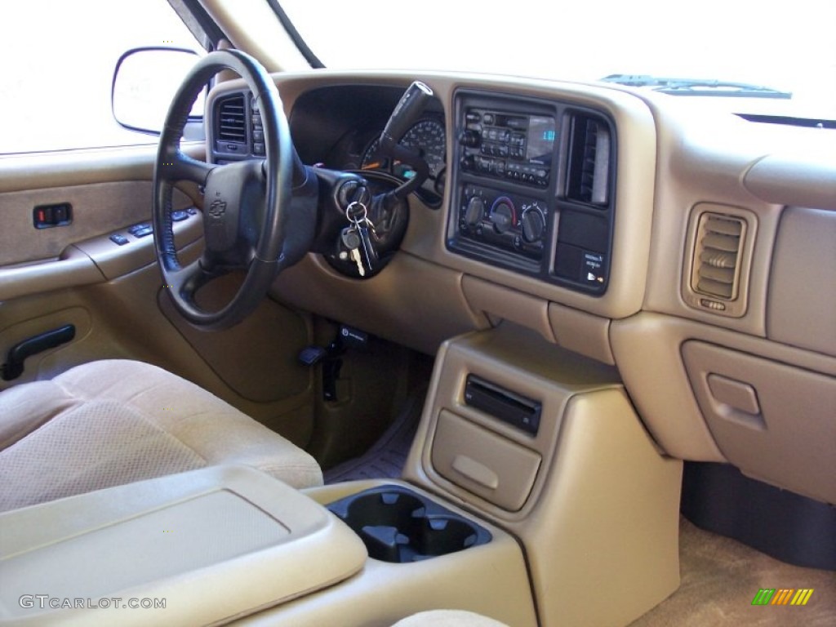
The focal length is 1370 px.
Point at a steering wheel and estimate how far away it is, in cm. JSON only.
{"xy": [229, 201], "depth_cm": 182.4}
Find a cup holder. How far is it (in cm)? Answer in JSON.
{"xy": [406, 524], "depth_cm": 178.1}
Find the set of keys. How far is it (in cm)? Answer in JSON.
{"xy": [358, 238], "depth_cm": 187.5}
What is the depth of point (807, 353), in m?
1.591
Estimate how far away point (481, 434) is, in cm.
185.8
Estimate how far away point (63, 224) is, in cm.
227.8
